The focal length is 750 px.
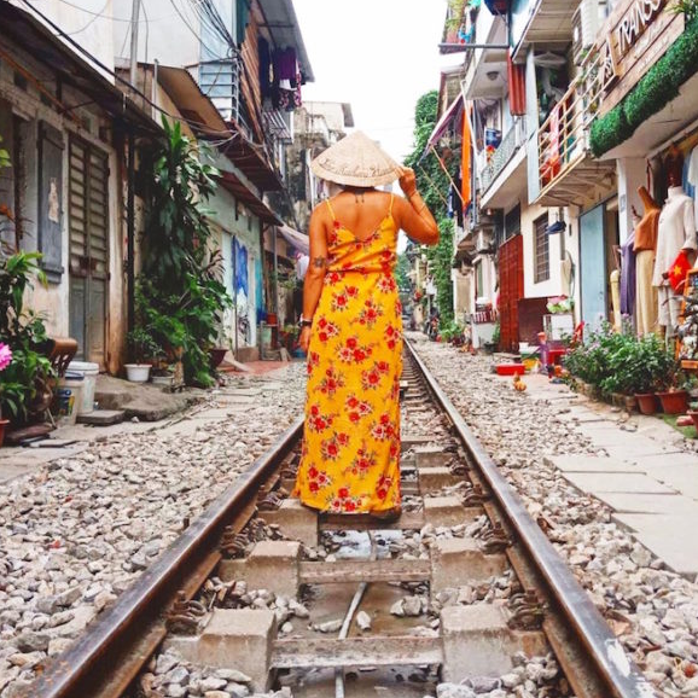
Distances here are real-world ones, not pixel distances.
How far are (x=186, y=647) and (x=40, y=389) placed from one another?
4996 mm

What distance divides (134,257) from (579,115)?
7.02m

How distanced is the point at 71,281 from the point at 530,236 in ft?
40.9

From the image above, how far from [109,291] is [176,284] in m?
1.27

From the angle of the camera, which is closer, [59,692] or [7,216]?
[59,692]

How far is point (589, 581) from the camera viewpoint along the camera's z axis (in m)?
2.80

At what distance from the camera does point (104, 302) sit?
9.79 metres

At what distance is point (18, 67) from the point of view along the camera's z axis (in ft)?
23.6

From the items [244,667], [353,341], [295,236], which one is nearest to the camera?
[244,667]

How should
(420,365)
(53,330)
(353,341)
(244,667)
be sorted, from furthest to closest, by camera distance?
(420,365) > (53,330) > (353,341) > (244,667)

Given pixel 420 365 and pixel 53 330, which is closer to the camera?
pixel 53 330

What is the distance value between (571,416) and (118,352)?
5.94m

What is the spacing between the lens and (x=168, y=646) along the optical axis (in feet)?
7.45

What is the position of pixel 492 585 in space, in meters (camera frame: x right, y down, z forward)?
(0.53, 0.88, 2.78)

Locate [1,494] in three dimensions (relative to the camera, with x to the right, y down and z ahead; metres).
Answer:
(-2.09, 0.88, 4.50)

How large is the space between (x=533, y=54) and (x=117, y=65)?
26.1 ft

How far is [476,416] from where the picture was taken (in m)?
7.86

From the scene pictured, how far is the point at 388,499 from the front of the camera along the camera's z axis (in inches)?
139

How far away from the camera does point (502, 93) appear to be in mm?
20736

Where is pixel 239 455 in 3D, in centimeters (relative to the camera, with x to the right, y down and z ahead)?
(-84, 82, 577)

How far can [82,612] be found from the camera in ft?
8.60

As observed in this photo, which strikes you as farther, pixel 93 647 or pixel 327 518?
pixel 327 518

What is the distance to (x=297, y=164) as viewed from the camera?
1301 inches
